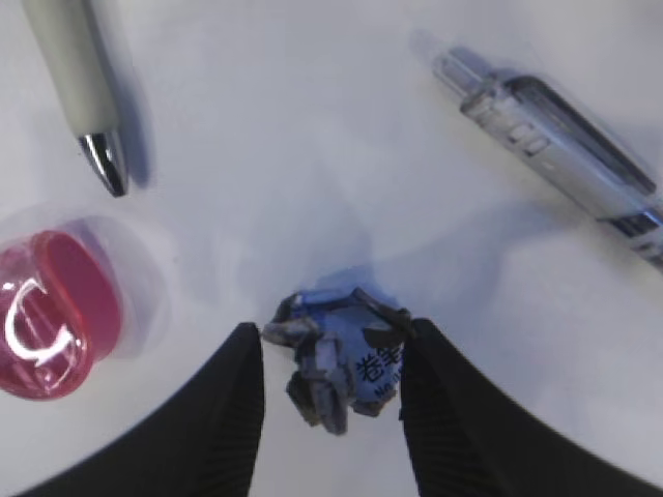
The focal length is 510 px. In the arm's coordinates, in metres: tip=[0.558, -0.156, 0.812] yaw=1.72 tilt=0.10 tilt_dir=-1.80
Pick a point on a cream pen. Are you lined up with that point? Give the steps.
Cream pen: pixel (73, 72)
Going straight down, the gripper lands at: (328, 335)
Gap right in the picture ≈ -0.059 m
Gap up in the picture ≈ 0.057 m
Picture right, in the arm's axes = (cos(yaw), sin(yaw)) = (cos(1.72), sin(1.72)) = (-0.149, 0.989)
Picture up, in the arm's axes = (-sin(yaw), cos(yaw)) = (-0.989, -0.149)
Move = gap right · picture right + gap up · picture up = -0.059 · (-0.149, 0.989) + 0.057 · (-0.989, -0.149) = (-0.048, -0.067) m
Goal = tip + move = (0.558, -0.156) + (-0.048, -0.067) = (0.510, -0.223) m
Distance to move = √((-0.048)² + (-0.067)²) = 0.082 m
Lined up (within 0.02 m)? 0.082 ≥ 0.02, so no
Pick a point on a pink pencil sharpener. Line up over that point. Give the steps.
Pink pencil sharpener: pixel (47, 326)
Going straight down, the gripper lands at: (328, 335)
Gap right in the picture ≈ -0.070 m
Gap up in the picture ≈ -0.002 m
Picture right, in the arm's axes = (cos(yaw), sin(yaw)) = (cos(1.72), sin(1.72)) = (-0.149, 0.989)
Picture up, in the arm's axes = (-sin(yaw), cos(yaw)) = (-0.989, -0.149)
Move = gap right · picture right + gap up · picture up = -0.070 · (-0.149, 0.989) + (-0.002) · (-0.989, -0.149) = (0.012, -0.069) m
Goal = tip + move = (0.558, -0.156) + (0.012, -0.069) = (0.570, -0.225) m
Distance to move = √(0.012² + (-0.069)²) = 0.070 m
Lined up before the move (within 0.02 m)? 0.070 ≥ 0.02, so no
